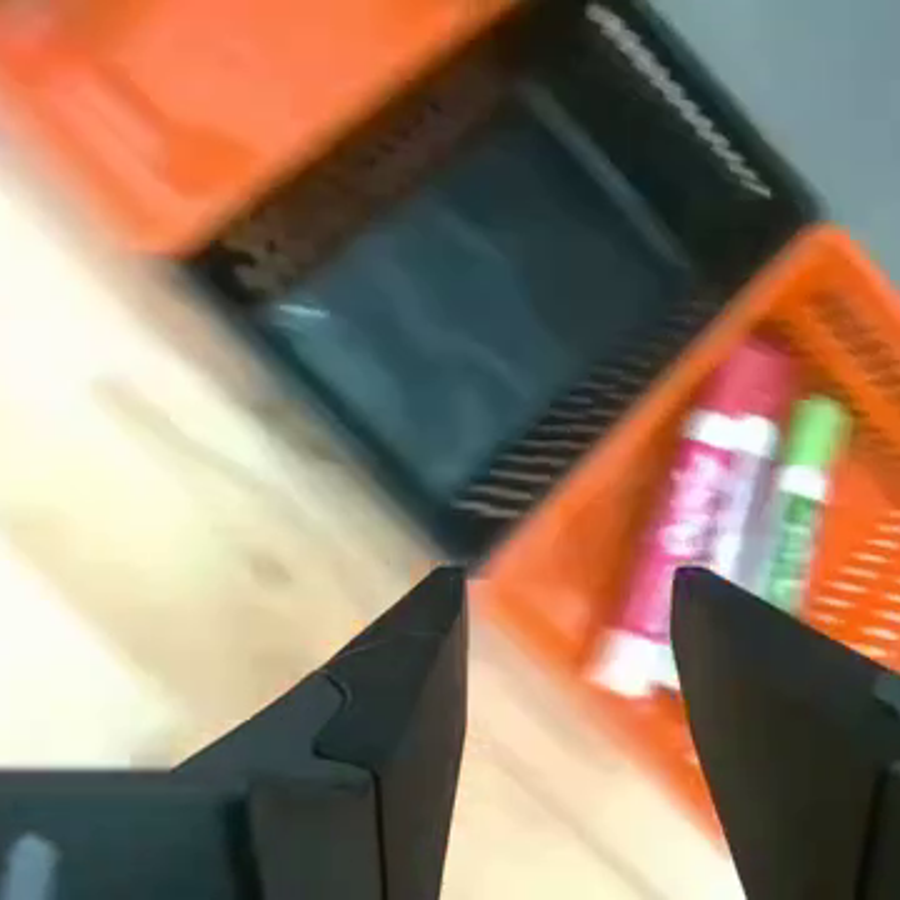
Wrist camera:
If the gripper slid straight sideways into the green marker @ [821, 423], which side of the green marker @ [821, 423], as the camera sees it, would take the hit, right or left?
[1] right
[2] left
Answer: 2
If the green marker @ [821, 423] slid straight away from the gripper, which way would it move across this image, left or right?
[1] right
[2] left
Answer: 1
